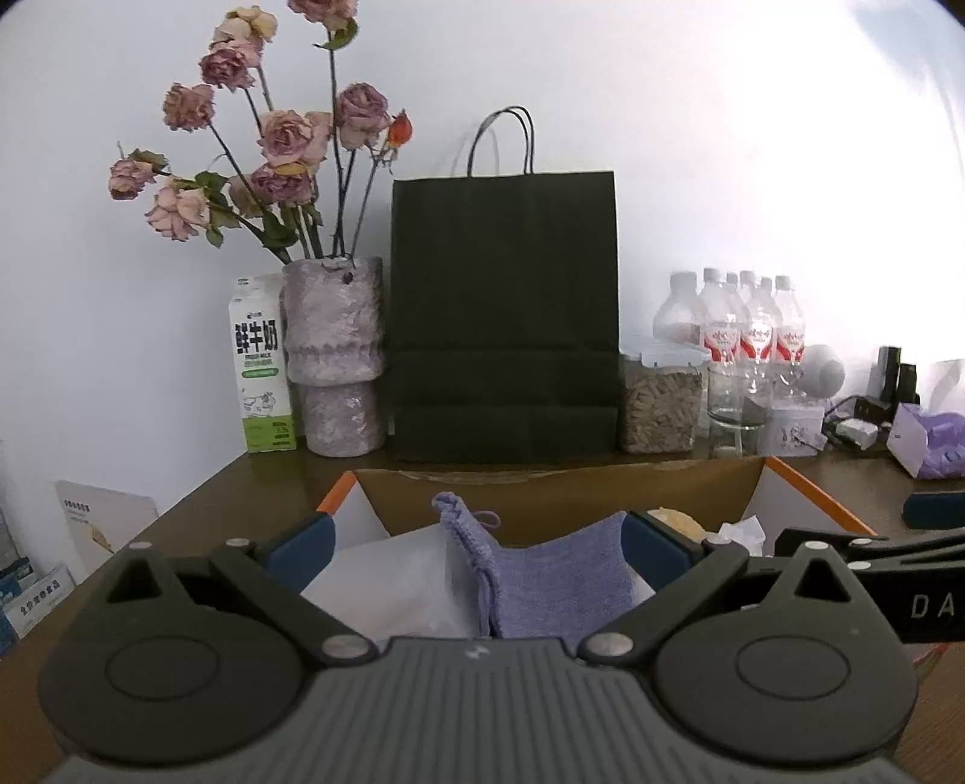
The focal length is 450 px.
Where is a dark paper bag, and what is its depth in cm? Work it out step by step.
Position in the image: (504, 327)
Edges: (501, 176), (505, 461)
Apparent span = √((505 − 501)² + (461 − 176)²) = 285 px
Physical span ≈ 32.5 cm
Distance from the camera = focal length × physical span / apparent span = 450 × 32.5 / 285 = 51.3 cm
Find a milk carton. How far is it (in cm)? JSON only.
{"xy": [259, 374], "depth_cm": 53.4}
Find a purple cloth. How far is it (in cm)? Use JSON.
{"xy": [567, 586], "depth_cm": 22.8}
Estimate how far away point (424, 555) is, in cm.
18.9
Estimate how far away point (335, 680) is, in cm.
4.9
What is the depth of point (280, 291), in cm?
52.2
